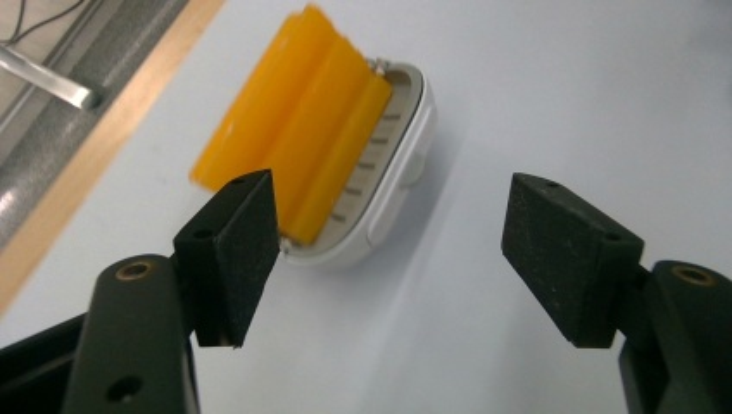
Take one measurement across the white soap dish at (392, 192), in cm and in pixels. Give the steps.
Real span ≈ 12.6 cm
Edges: (322, 268), (419, 70)
Span in pixels = √((419 - 322)² + (268 - 70)²) = 220 px
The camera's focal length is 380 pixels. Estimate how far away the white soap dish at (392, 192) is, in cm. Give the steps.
Distance from the camera = focal length · real span / span in pixels = 380 · 12.6 / 220 = 21.8 cm
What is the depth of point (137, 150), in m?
0.30
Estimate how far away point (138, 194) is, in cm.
28.5
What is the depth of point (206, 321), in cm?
8.0
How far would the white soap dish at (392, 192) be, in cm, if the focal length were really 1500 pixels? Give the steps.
Distance from the camera = focal length · real span / span in pixels = 1500 · 12.6 / 220 = 85.9 cm
